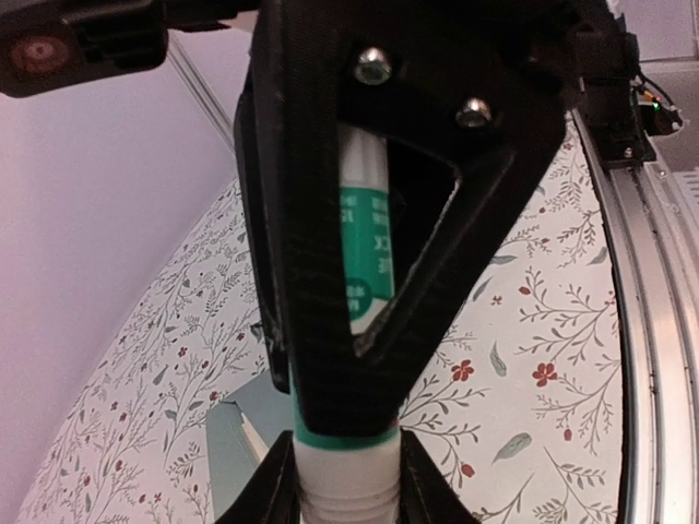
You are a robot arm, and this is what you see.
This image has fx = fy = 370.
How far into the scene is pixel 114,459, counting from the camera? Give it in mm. roughly 351 mm
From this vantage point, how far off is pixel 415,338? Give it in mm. roughly 64 mm
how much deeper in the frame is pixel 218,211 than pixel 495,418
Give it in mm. roughly 501 mm
